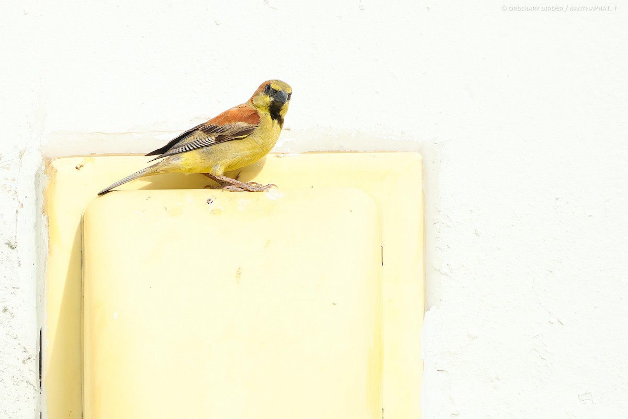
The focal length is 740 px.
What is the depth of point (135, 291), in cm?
39.3
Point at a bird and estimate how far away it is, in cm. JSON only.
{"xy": [226, 142], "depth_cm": 44.3}
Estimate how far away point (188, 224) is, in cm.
40.1
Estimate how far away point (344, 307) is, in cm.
39.7
